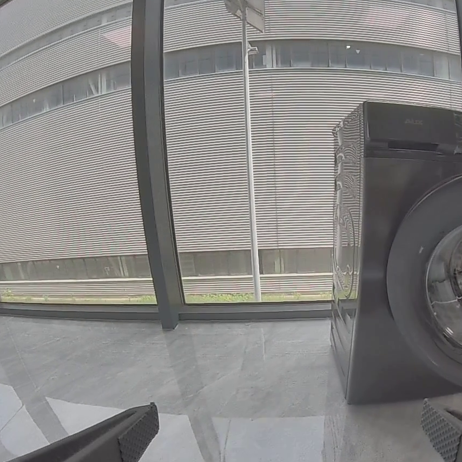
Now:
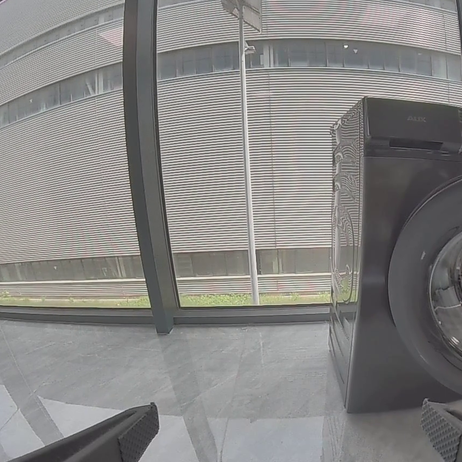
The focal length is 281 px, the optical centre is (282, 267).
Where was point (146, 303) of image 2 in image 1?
[151, 300]
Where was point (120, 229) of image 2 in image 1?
[123, 227]
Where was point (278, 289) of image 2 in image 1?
[280, 289]
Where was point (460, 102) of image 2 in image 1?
[458, 102]
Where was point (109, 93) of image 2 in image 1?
[112, 93]
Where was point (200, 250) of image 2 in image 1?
[203, 250]
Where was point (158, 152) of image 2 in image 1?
[164, 151]
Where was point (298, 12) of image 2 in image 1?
[300, 14]
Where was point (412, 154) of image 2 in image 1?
[409, 155]
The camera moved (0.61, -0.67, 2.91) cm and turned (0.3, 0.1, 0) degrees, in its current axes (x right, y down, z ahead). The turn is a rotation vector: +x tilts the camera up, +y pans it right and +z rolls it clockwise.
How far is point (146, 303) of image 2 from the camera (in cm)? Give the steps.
In image 1: (151, 300)
Lens distortion: too large to triangulate
Depth by eye ≈ 138.5 cm
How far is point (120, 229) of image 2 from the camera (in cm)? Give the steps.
In image 1: (123, 227)
Lens distortion: too large to triangulate
Depth by eye ≈ 124.8 cm
